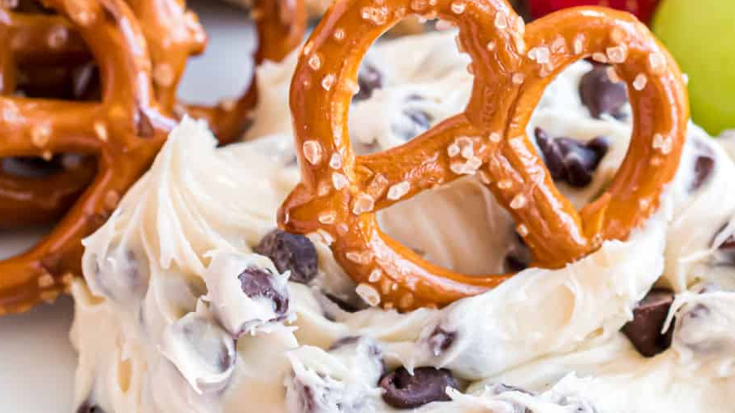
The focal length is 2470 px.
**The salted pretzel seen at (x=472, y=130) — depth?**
29.0 cm.

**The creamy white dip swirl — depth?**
28.9 cm.

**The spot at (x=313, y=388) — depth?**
28.0 cm.

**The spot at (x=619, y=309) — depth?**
29.2 cm.

